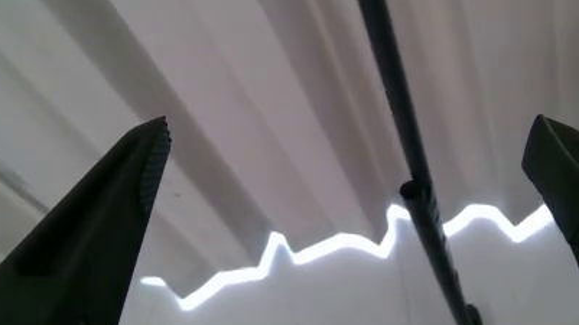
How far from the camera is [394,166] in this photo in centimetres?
116.0

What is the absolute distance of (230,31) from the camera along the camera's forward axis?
87.1 cm

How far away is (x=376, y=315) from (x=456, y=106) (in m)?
0.546

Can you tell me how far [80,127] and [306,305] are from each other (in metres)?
0.706

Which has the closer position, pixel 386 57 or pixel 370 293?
pixel 386 57

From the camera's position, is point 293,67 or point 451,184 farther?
point 451,184

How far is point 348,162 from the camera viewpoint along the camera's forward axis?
1.125 m

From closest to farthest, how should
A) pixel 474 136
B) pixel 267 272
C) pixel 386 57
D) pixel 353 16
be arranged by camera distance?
pixel 386 57
pixel 353 16
pixel 474 136
pixel 267 272

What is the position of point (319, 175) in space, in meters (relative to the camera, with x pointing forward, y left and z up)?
(1.145, -0.070, -0.031)

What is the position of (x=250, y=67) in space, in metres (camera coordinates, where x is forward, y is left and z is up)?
(0.928, 0.079, 0.188)

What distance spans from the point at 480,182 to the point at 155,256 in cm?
91.8

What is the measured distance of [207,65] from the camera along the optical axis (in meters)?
0.931

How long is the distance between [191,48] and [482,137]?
66.5 centimetres

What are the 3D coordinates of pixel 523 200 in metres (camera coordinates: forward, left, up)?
(1.167, -0.585, -0.094)

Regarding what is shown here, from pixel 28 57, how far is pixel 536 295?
1.184 metres

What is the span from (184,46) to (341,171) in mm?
462

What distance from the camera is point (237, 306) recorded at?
4.354 feet

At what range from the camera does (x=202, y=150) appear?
43.24 inches

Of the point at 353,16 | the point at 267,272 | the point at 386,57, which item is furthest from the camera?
the point at 267,272

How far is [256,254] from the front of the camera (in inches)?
53.85

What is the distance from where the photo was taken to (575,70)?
2.953ft

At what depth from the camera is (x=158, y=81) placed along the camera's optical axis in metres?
0.970
